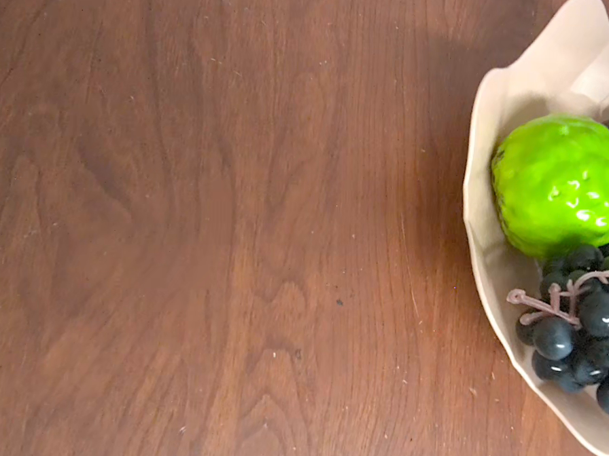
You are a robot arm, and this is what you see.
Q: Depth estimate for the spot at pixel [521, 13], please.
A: The depth is 323 mm.
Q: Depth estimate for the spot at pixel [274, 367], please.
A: The depth is 244 mm.
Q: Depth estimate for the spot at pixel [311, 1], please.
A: The depth is 292 mm.
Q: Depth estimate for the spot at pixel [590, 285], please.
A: The depth is 189 mm.
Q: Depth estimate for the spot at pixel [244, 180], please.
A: The depth is 263 mm.
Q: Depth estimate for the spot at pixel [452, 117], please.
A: The depth is 293 mm.
